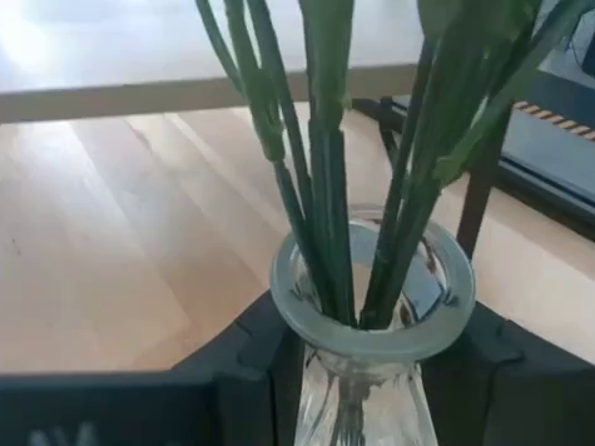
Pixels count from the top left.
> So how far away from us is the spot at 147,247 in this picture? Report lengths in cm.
Around 29.1 cm.
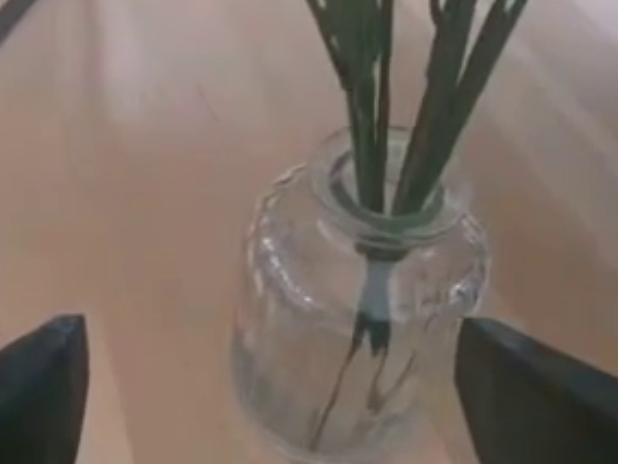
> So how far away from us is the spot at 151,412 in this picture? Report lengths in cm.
Around 21.5 cm.
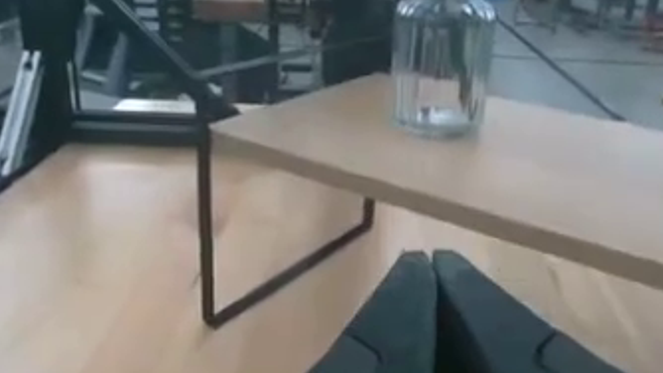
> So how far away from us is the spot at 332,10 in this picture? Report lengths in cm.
Around 56.5 cm.
